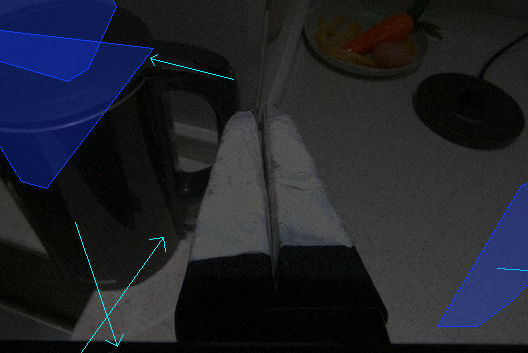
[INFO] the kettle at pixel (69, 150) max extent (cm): 22.8
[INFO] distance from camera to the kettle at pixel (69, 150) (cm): 22.5
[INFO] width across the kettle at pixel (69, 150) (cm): 15.9
